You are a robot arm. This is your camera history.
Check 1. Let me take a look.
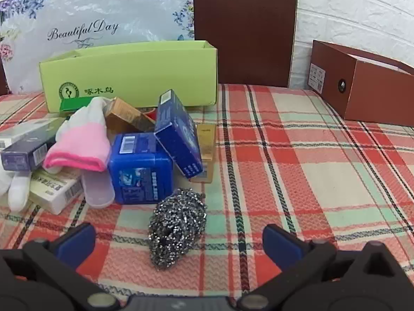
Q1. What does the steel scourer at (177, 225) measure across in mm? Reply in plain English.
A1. About 59 millimetres.

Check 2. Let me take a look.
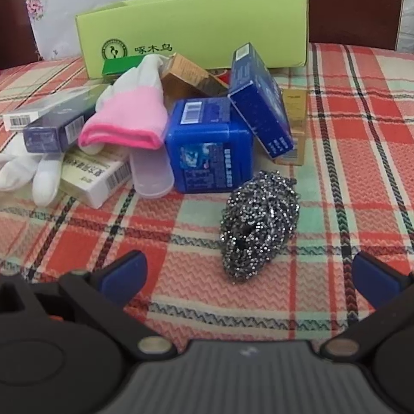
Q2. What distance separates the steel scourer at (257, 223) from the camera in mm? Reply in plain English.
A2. Roughly 168 millimetres.

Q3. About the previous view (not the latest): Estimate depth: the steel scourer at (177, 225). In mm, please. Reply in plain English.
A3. 188 millimetres, roughly.

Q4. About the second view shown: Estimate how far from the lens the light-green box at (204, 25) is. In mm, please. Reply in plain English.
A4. I'd say 334 millimetres.

